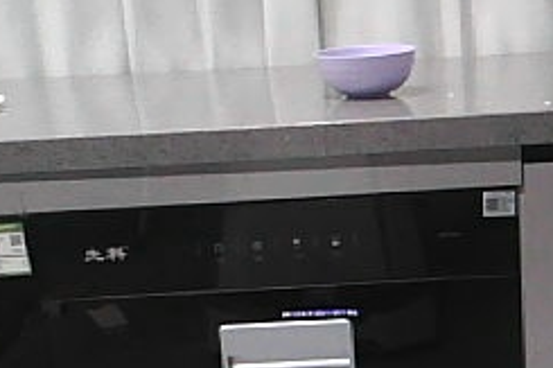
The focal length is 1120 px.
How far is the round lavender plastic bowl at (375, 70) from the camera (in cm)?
140.0
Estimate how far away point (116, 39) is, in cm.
178.0
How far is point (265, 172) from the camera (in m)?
1.25
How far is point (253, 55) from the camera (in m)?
1.78
